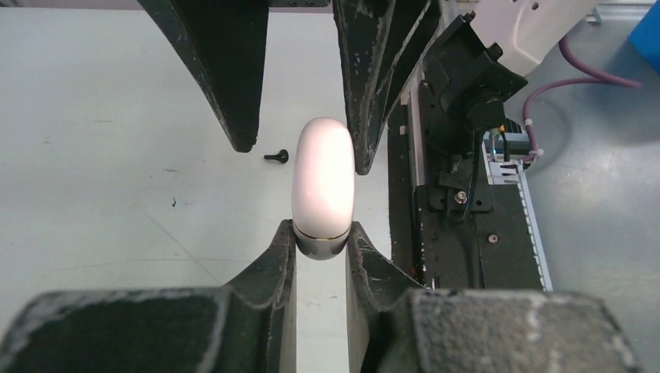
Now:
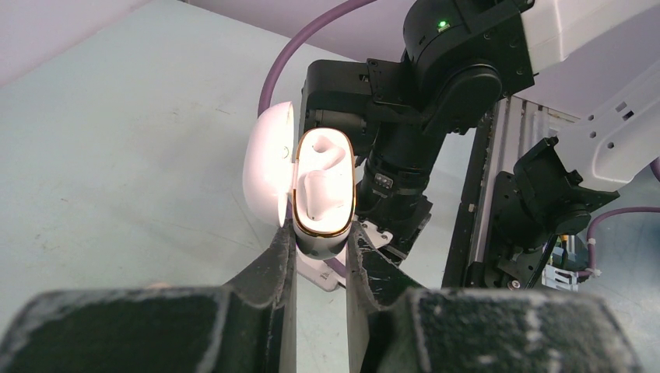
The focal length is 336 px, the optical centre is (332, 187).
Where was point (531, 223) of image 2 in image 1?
[458, 127]
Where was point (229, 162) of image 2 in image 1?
[128, 174]
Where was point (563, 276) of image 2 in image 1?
[508, 168]
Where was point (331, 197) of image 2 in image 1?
moved
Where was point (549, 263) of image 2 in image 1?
[492, 160]
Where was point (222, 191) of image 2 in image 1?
[129, 209]
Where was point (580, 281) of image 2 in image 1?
[526, 167]
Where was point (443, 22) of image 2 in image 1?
moved
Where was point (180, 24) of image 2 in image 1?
[20, 34]
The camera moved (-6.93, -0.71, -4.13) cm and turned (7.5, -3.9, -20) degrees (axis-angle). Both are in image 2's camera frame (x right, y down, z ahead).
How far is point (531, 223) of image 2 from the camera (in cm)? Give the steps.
Match in image 1: (458, 127)
Lens distortion: small
Corrected for the turn = (458, 127) rotated by (-7.5, 3.9, 20) degrees = (489, 221)
Shift in x = 489 - 531 = -42 px
Pixels from centre = 489 - 332 = 157 px
Depth = (focal length × move right - pixels from centre × move ahead) / shift = (336 × (-6.93) - 157 × (-4.13)) / (-42) = (-2328.48 - (-648.41)) / (-42) = -1680.07 / (-42) = 40.0 cm
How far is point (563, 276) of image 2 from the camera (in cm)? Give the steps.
Match in image 1: (508, 168)
Lens distortion: small
Corrected for the turn = (508, 168) rotated by (-7.5, 3.9, 20) degrees = (528, 280)
Shift in x = 528 - 563 = -35 px
Pixels from centre = 528 - 332 = 196 px
Depth = (focal length × move right - pixels from centre × move ahead) / shift = (336 × (-6.93) - 196 × (-4.13)) / (-35) = (-2328.48 - (-809.48)) / (-35) = -1519 / (-35) = 43.4 cm
